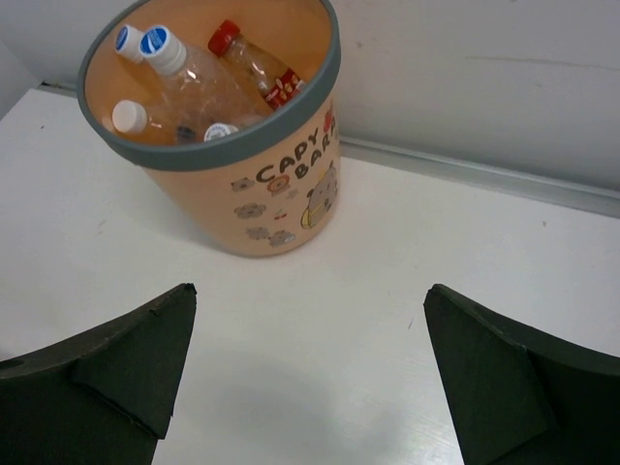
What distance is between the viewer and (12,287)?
1.800 ft

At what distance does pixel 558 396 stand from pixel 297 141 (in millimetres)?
294

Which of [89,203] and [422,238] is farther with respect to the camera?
[89,203]

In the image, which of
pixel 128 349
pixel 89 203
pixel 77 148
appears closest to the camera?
pixel 128 349

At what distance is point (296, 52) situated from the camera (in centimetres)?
45.8

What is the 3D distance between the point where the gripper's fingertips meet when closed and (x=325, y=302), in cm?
33.3

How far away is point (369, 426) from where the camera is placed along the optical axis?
40.7 centimetres

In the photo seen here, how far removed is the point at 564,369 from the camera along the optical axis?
0.068 m

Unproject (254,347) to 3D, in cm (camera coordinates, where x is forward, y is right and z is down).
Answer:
(46.2, -7.6, 13.4)

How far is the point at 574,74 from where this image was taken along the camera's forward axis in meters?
0.414

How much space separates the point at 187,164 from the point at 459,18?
33.2 centimetres

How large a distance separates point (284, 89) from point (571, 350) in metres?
0.420

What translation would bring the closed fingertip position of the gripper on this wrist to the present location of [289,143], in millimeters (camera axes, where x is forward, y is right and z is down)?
(179, -21, -102)

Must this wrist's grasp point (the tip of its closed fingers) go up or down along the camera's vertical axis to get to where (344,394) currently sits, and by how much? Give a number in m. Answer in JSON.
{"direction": "down", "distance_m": 0.154}

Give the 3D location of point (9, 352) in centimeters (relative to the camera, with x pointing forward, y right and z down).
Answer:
(50.3, -41.1, 15.3)

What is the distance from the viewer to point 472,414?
0.352 feet

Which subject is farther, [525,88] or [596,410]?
[525,88]

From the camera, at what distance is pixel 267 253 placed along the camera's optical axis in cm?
49.1

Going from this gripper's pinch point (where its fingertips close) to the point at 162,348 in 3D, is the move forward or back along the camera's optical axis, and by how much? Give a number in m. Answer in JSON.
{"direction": "back", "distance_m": 0.035}

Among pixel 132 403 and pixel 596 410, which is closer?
pixel 596 410

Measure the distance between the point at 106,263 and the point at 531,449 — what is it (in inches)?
22.98

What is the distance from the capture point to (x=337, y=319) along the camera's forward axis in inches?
18.29

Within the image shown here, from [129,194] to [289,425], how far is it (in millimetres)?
424

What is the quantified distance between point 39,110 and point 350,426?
79.0 cm

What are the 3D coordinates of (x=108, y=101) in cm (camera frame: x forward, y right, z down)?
(36.8, -20.3, -13.3)

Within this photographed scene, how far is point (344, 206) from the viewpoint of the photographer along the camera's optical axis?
1.756 feet

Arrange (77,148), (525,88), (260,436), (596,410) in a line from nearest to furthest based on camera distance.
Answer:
(596,410)
(260,436)
(525,88)
(77,148)
